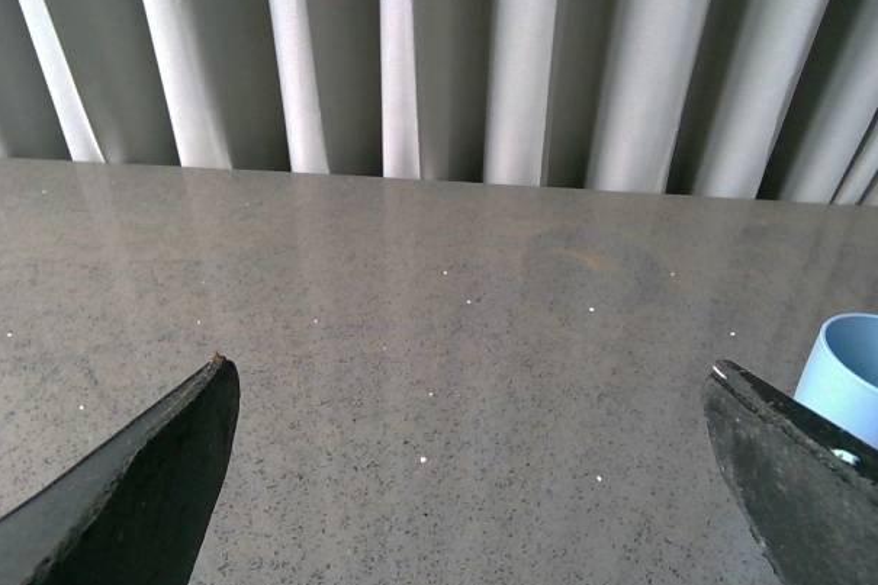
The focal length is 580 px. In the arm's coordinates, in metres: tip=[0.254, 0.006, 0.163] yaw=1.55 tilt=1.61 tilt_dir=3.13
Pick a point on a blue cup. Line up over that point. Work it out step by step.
Blue cup: at (838, 385)
Going straight down, the gripper lands: below the picture
Error right in the picture ≈ 0.226 m
Error up in the picture ≈ 0.162 m
Picture right, in the arm's axes = (cos(yaw), sin(yaw)) = (cos(1.55), sin(1.55)) = (0.021, 1.000)
Picture up, in the arm's axes = (-sin(yaw), cos(yaw)) = (-1.000, 0.021)
Move = error right · picture right + error up · picture up = 0.226 · (0.021, 1.000) + 0.162 · (-1.000, 0.021) = (-0.157, 0.229) m
Target = tip + move = (0.254, 0.006) + (-0.157, 0.229) = (0.097, 0.235) m
Length of the move = √((-0.157)² + 0.229²) = 0.278 m
Lined up already (within 0.02 m)? 0.278 ≥ 0.02, so no
